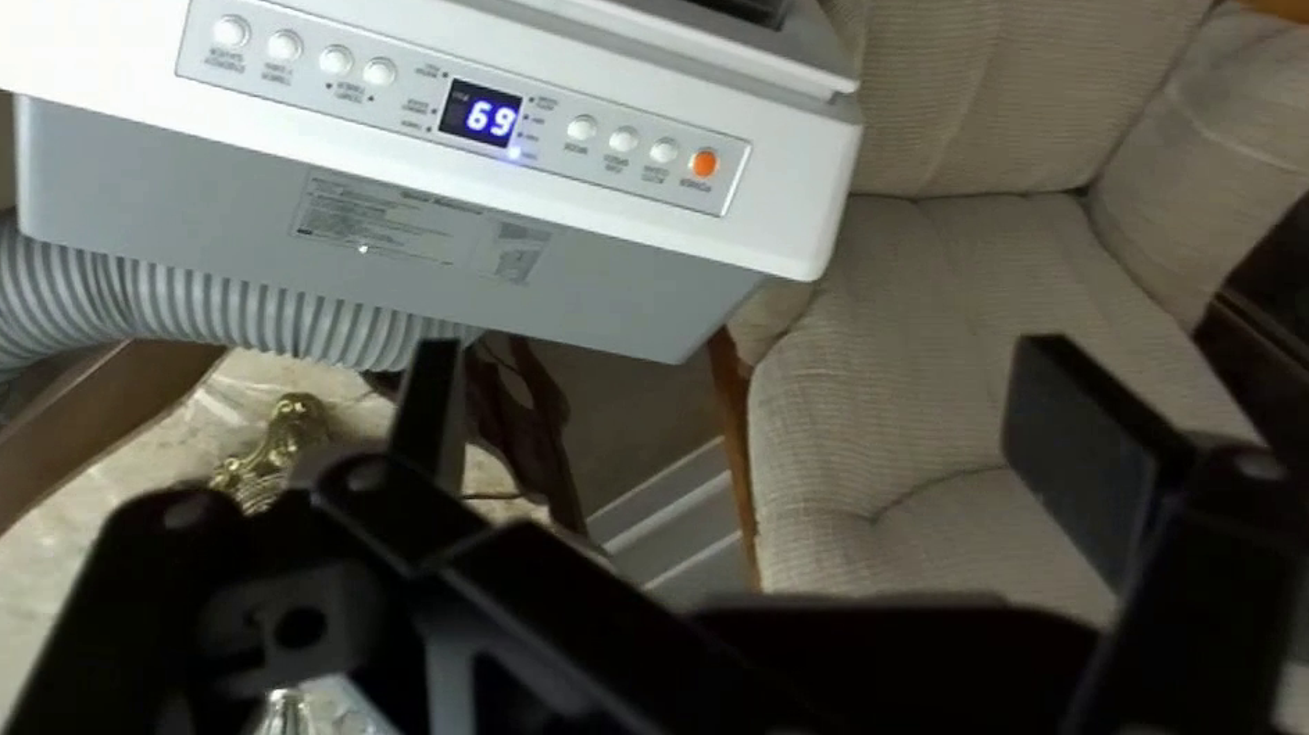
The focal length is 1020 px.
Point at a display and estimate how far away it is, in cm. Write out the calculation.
Position in the image: (478, 119)
Edge pixels: (446, 104), (515, 124)
Size in pixels = sqrt((515 - 446)^2 + (124 - 104)^2) = 72 px
True size ≈ 3.9 cm
Depth = focal length * true size / size in pixels = 1020 * 3.9 / 72 = 55.2 cm
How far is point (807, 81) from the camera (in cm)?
59.4
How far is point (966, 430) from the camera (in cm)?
95.1
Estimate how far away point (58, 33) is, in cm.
47.0
